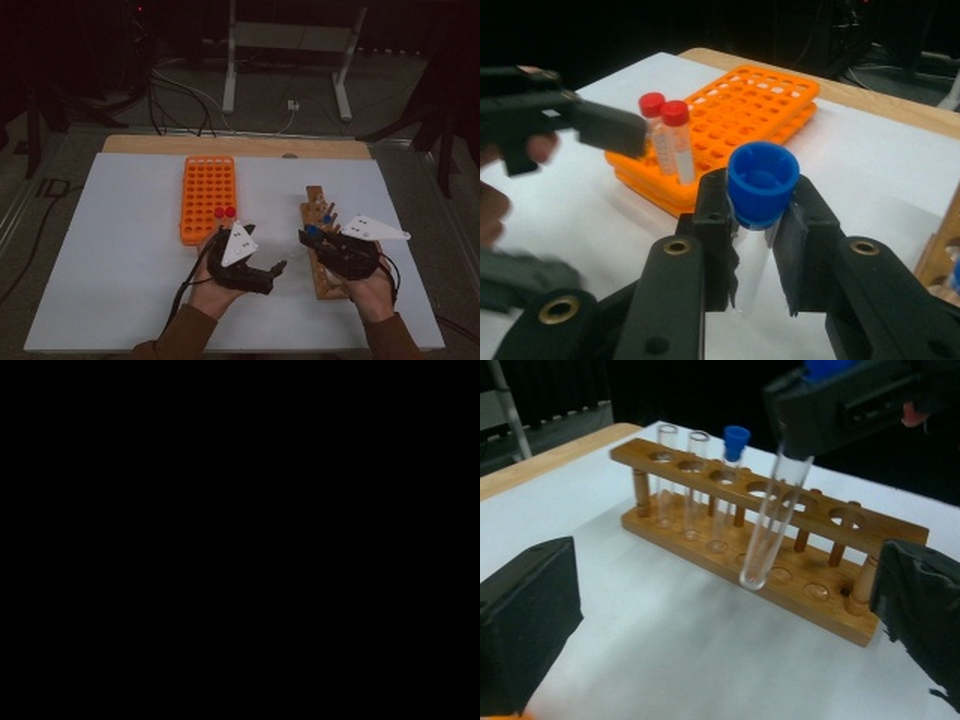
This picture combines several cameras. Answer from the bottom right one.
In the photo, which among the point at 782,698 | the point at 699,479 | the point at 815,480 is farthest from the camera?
the point at 815,480

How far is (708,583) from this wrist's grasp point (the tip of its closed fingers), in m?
0.165

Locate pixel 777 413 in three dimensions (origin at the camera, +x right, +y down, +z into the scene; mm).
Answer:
(20, -45, 119)

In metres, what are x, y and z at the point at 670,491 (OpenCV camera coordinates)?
(-0.044, -0.044, 0.290)

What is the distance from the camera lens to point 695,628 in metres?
0.241

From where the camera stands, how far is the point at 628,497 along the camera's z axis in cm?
37.1

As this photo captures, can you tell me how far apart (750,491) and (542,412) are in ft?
7.389

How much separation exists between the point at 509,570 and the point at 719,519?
0.213 metres

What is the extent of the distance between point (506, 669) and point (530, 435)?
229.8 cm

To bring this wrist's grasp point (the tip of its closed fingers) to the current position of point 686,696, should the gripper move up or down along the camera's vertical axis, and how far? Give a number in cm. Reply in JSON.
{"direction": "down", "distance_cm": 9.1}

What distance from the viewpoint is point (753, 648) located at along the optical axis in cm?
23.2

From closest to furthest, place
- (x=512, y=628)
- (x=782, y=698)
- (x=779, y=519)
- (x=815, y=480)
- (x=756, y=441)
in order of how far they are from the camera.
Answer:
(x=512, y=628), (x=779, y=519), (x=782, y=698), (x=815, y=480), (x=756, y=441)

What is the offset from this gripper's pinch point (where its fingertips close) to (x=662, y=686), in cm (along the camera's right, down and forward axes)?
(-3.8, 8.7, 9.3)

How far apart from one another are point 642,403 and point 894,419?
1.405 metres

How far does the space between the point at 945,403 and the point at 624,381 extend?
1449mm

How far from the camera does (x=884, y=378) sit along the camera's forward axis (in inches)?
4.32

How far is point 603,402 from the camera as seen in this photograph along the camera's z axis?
2359 mm

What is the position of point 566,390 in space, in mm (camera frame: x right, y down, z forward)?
(-1020, -990, 2074)

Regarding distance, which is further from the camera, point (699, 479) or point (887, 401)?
point (699, 479)

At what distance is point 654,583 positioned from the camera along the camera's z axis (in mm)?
272

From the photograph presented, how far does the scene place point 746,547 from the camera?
29.3 cm

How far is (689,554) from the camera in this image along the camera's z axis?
0.950 feet

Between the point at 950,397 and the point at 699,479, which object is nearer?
the point at 950,397

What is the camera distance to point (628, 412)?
142.0 cm

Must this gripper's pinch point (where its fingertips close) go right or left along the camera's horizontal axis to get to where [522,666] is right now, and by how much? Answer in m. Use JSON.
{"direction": "left", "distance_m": 0.042}

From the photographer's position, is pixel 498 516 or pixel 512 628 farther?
pixel 498 516

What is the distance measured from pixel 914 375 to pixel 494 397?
5.962ft
